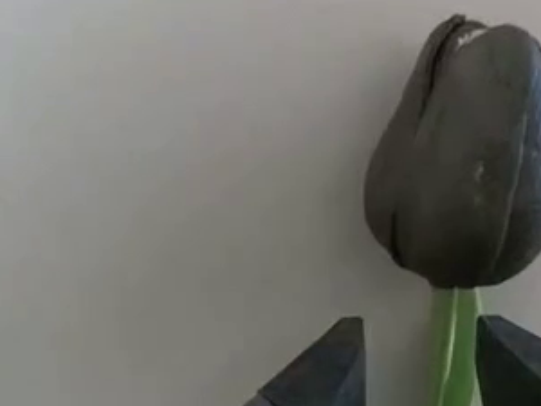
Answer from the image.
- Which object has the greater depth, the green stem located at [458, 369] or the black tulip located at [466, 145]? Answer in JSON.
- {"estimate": "green stem"}
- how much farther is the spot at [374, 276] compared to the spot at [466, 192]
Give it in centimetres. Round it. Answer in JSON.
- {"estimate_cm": 3}
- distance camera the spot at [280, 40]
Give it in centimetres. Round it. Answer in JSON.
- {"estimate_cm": 10}
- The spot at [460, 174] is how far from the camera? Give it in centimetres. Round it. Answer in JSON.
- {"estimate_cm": 8}
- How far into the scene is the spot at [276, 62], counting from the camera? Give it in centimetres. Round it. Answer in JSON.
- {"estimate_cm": 10}
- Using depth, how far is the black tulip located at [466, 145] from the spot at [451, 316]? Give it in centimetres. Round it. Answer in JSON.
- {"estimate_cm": 4}
